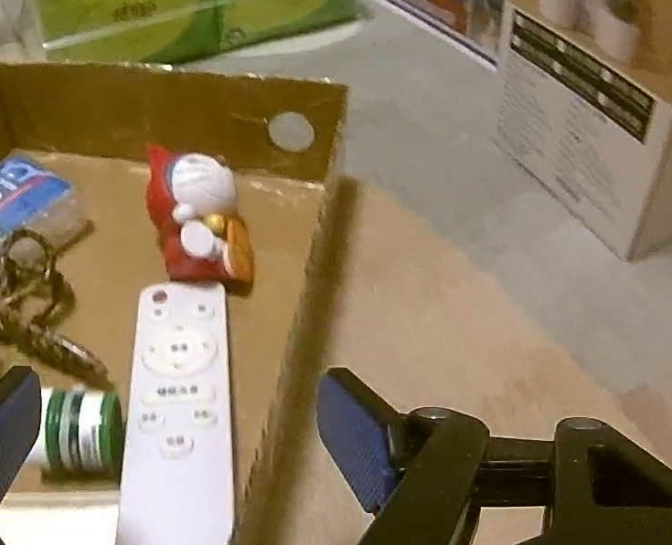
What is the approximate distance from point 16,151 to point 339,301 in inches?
8.79

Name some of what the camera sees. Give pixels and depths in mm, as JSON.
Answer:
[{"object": "cardboard tray", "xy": [162, 98], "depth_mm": 350}, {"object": "remote", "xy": [177, 408], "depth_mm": 245}, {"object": "green-banded jar", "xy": [75, 431], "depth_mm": 222}]

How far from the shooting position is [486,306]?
0.317 meters

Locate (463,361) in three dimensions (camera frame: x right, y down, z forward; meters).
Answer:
(0.056, 0.038, 0.294)

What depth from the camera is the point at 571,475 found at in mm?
81

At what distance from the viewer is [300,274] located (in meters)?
0.320

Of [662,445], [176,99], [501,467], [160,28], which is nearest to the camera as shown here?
[501,467]

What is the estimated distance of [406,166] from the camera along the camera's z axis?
39.4 centimetres

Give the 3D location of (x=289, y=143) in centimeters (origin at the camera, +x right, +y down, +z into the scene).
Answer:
(-2.4, -6.8, 35.9)

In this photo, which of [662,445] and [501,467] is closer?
[501,467]

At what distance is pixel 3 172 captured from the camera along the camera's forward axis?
316mm

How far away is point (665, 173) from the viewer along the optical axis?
0.308 meters

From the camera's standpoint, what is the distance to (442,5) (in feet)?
1.693

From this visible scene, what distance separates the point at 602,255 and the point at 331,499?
7.80 inches

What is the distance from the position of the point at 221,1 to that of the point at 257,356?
291 millimetres

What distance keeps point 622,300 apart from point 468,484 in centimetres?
27.5

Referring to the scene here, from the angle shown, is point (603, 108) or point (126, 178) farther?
point (126, 178)

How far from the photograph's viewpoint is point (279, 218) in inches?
13.76
